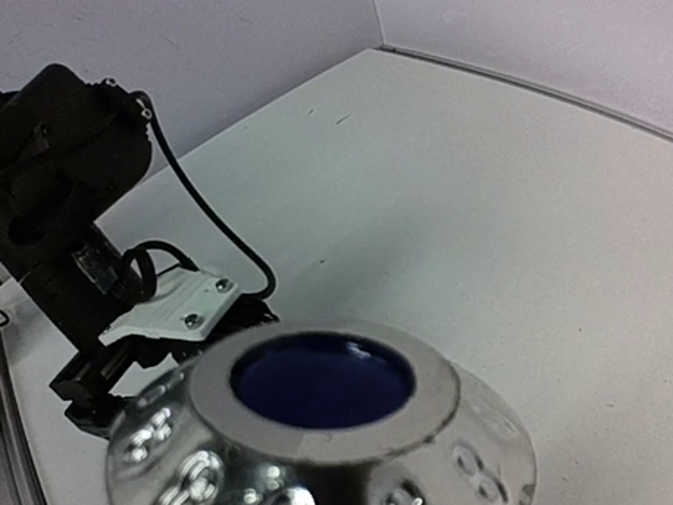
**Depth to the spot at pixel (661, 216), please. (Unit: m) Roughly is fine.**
0.41 m

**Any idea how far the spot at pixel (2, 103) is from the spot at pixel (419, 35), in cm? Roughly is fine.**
69 cm

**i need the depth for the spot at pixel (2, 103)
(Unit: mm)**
228 mm

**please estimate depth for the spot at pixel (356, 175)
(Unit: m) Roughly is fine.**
0.56 m

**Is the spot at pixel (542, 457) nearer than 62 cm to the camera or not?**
yes

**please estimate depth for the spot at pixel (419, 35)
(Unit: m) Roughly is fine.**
0.78 m

